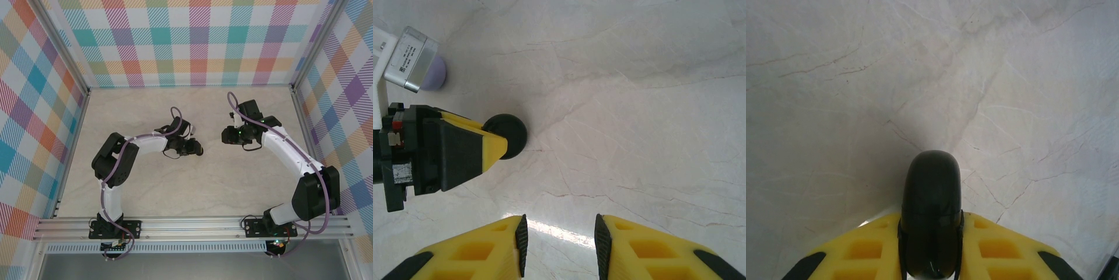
Input: How far does the camera sit from the close black case near (931,204)?
Output: About 2.7 in from the camera.
Input: Work out how far the spot at (802,237) is from the camera's viewpoint.
Output: It's 3.3 in away.
Input: How distant is the close black case near (931,204) from the spot at (825,102)?
Output: Best guess: 2.1 in.
Input: Work out which of the spot at (937,153) and the spot at (856,245) is closer to the camera.
Output: It's the spot at (856,245).
Input: How far is it from the spot at (977,148) over to the spot at (937,153)?
Output: roughly 2.2 in
Input: ok so the spot at (1080,200) and the spot at (974,183), which one is further away from the camera in this shot
Output: the spot at (1080,200)
